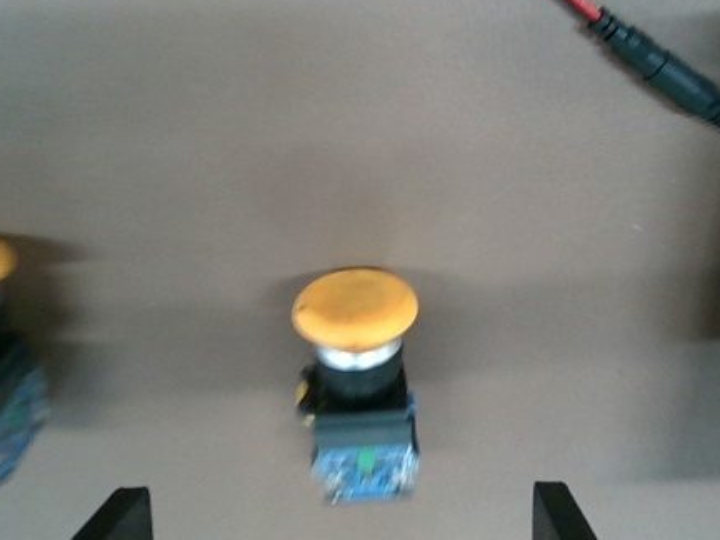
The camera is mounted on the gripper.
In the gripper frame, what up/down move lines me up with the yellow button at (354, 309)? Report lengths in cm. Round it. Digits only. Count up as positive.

4

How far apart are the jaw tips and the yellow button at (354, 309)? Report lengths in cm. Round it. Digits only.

6

